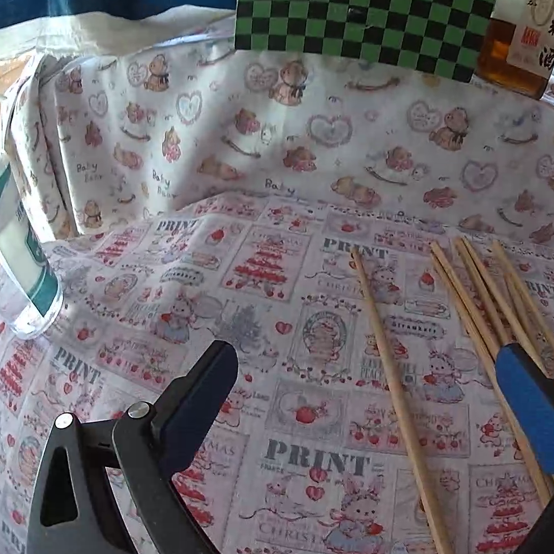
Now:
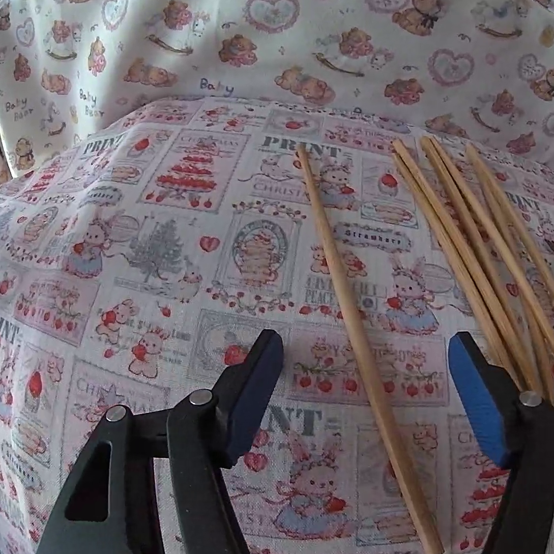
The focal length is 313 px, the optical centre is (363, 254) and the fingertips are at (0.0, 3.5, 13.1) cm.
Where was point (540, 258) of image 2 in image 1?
[553, 338]
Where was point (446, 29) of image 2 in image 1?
[473, 143]
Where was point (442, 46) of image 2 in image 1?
[470, 158]
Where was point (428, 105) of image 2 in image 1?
[460, 208]
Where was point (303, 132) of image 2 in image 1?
[357, 235]
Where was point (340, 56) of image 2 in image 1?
[386, 169]
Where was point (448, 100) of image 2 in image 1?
[477, 203]
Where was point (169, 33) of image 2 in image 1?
[239, 137]
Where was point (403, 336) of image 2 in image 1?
[435, 404]
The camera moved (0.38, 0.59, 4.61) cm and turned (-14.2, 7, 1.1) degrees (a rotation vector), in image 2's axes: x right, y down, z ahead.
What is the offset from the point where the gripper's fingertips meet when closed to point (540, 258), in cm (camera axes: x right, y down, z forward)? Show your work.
Same point in image 1: (553, 338)
Lens distortion: too large to triangulate
Estimated depth: about 19.4 cm
Right of the camera: about 12.3 cm
Down from the camera: about 0.3 cm
From the fingertips = (right, down, depth) - fingertips = (12.3, 0.3, 19.4) - (0.0, 3.5, 13.1) = (12.3, -3.2, 6.3) cm
Between the fingers? no
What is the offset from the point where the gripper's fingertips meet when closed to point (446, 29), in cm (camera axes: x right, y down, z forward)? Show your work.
Same point in image 1: (473, 143)
Lens distortion: too large to triangulate
Estimated depth: about 17.3 cm
Right of the camera: about 5.8 cm
Down from the camera: about -15.8 cm
From the fingertips = (right, down, depth) - fingertips = (5.8, -15.8, 17.3) - (0.0, 3.5, 13.1) = (5.8, -19.3, 4.2) cm
Between the fingers? no
